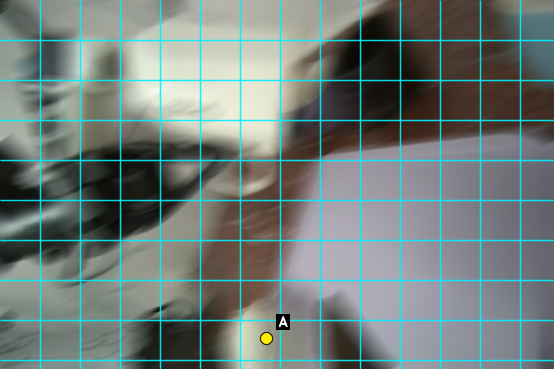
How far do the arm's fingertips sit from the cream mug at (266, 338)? Approximately 0.19 m
